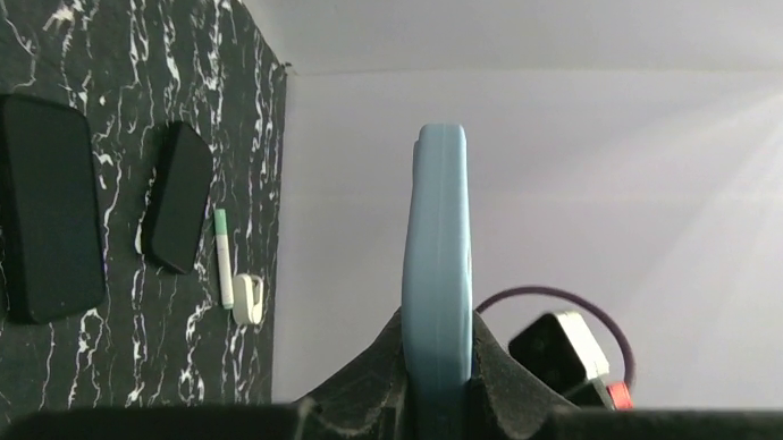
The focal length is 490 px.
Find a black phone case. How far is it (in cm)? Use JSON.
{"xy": [40, 166], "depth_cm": 32.7}
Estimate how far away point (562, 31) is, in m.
0.765
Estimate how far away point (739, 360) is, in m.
0.775
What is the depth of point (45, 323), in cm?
34.3
